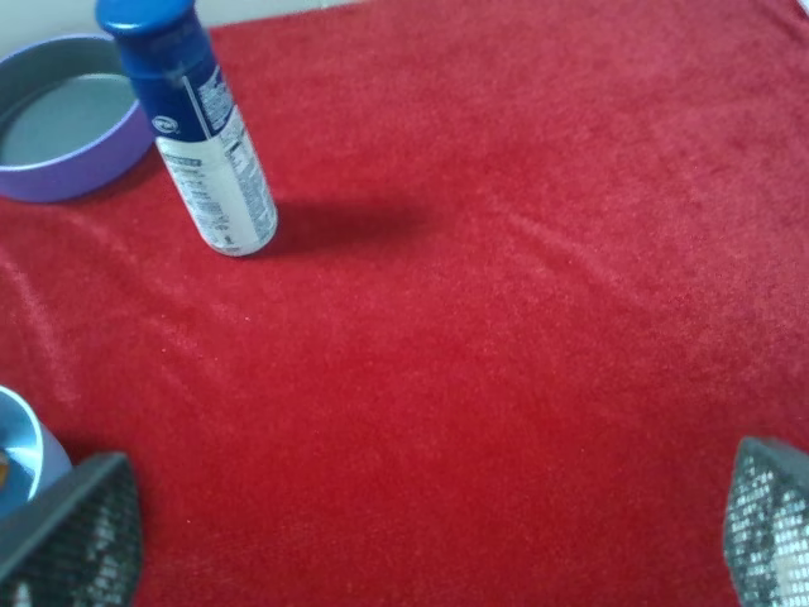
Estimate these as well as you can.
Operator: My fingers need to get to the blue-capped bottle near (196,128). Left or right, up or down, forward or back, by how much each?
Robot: left 11.2 centimetres, up 0.7 centimetres and forward 31.3 centimetres
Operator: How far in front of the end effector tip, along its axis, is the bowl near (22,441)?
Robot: 26.3 centimetres
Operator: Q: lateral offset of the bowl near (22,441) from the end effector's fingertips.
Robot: left 21.1 centimetres
